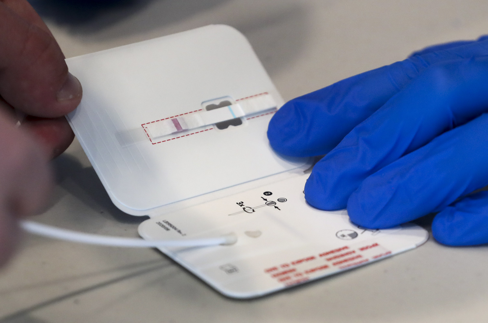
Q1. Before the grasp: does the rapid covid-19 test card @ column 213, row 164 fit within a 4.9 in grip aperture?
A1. yes

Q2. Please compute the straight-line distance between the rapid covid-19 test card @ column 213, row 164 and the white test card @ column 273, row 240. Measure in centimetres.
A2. about 4.3 cm

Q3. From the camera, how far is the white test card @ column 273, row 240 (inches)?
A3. about 7.9 in

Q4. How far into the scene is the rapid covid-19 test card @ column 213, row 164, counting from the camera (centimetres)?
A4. about 23.1 cm

